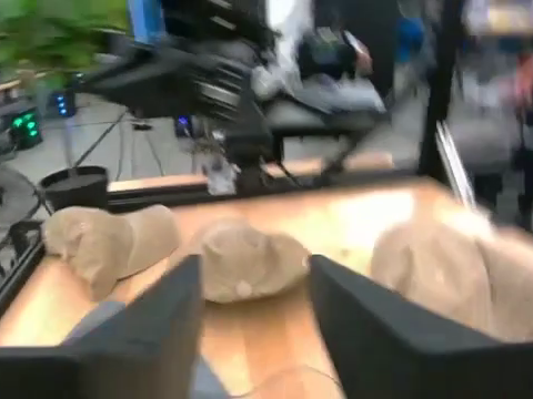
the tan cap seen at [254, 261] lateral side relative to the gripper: right
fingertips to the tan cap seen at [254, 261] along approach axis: 9.8 inches
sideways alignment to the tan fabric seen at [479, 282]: 11.7 inches to the right
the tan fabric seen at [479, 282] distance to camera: 16.5 inches
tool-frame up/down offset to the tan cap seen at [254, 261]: 5.4 inches down
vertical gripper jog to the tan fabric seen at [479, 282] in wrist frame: 6.9 inches down
